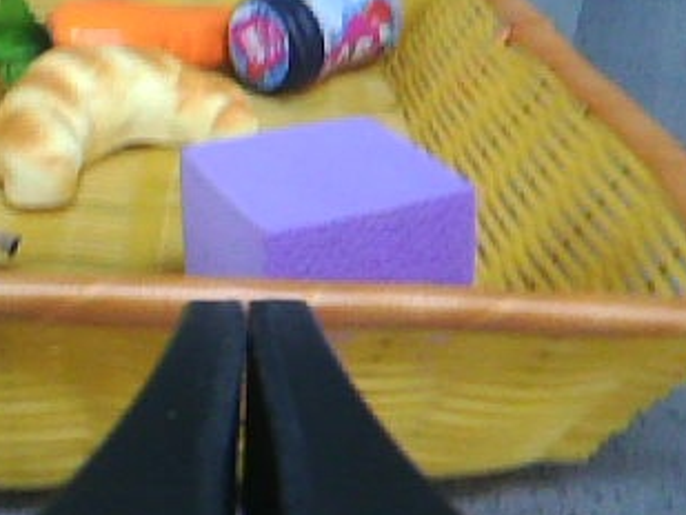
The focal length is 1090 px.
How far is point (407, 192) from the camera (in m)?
0.272
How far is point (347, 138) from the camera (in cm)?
30.7
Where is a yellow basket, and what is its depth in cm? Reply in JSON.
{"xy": [624, 269], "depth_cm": 29.8}
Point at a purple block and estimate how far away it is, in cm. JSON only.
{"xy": [329, 200], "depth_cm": 26.9}
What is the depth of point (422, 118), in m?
0.479
